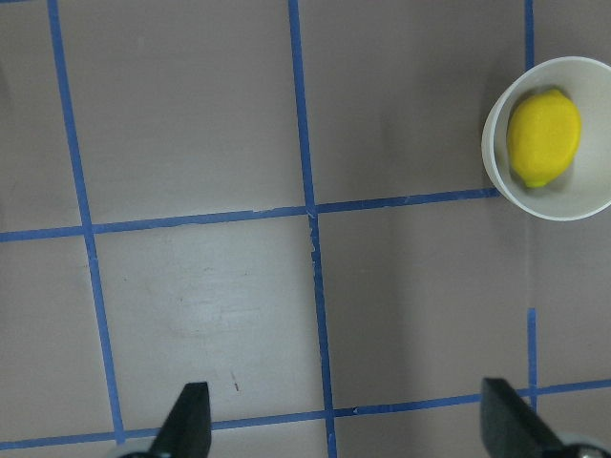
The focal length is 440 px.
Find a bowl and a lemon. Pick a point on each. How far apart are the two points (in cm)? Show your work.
Bowl: pixel (578, 195), depth: about 44.9 cm
Lemon: pixel (544, 131), depth: about 41.8 cm
Gap in the image plane: about 7.7 cm
Depth gap = 44.9 - 41.8 = 3.1 cm
Total distance = sqrt(gap in the image plane^2 + depth gap^2) = sqrt(7.7^2 + 3.1^2) = 8.3 cm
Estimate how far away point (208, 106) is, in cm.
45.7
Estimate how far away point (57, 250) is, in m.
0.47
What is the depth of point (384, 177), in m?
0.47
